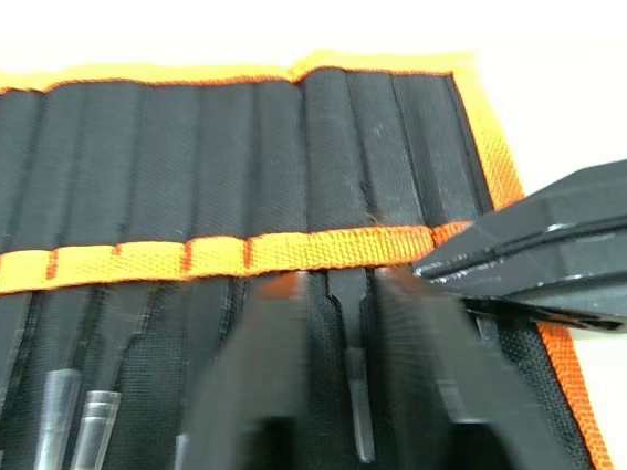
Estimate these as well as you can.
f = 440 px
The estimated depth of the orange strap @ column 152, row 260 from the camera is 0.108 meters.
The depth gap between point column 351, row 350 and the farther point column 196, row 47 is 0.057 meters.
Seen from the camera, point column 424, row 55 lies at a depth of 0.153 meters.
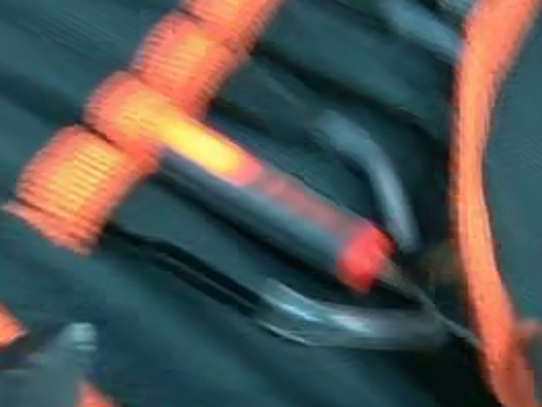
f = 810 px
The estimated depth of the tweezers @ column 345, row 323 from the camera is 0.112 meters.
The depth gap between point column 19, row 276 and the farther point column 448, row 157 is 0.020 meters.
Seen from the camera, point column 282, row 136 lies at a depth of 0.130 meters.
